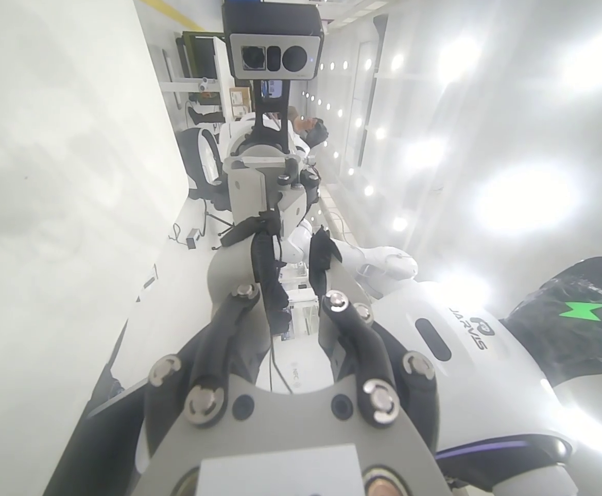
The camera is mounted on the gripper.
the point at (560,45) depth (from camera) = 2.77 m
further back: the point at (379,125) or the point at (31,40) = the point at (379,125)
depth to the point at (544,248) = 3.21 m
